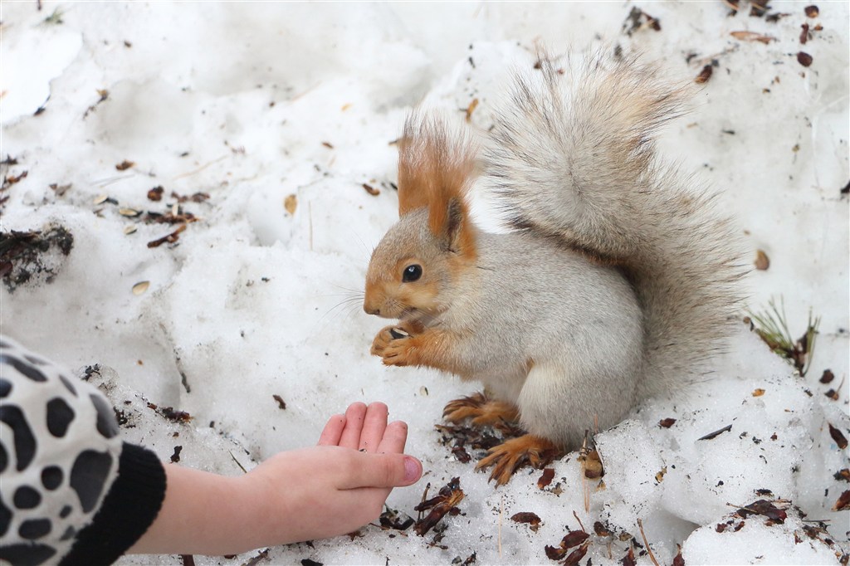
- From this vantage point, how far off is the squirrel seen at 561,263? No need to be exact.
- Approx. 493 millimetres
